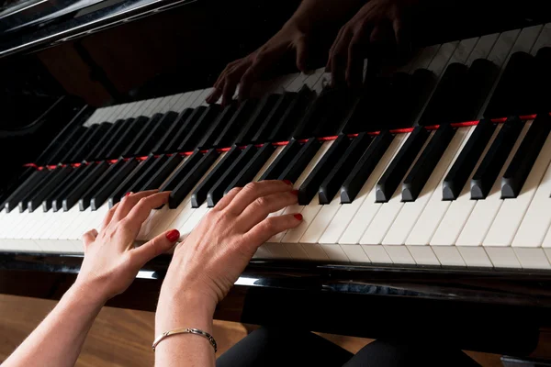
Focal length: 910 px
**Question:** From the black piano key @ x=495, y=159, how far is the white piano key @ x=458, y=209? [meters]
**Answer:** 0.062 meters.

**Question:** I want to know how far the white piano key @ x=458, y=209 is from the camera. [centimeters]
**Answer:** 82.8 centimeters.

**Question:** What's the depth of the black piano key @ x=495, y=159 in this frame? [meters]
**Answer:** 0.845 meters.

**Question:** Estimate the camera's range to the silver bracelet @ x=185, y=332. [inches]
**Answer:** 34.6 inches.

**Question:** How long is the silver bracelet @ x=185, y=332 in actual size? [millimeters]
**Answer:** 53 millimeters.

